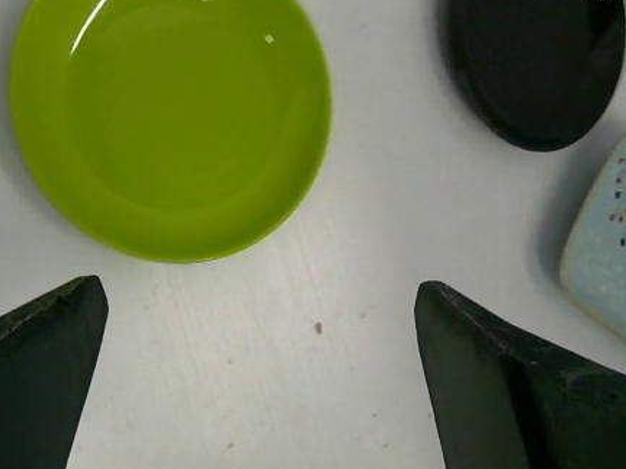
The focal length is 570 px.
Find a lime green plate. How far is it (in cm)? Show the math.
Pixel: (170, 92)
Opposite edges: (7, 95), (328, 95)
Size in the image = 328 - 7 = 321 px
Actual size ≈ 15.2 cm
Depth = focal length · actual size / size in the image = 570 · 15.2 / 321 = 27.0 cm
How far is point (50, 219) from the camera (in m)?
0.262
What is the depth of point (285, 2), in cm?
28.4
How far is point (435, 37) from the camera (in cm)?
34.0
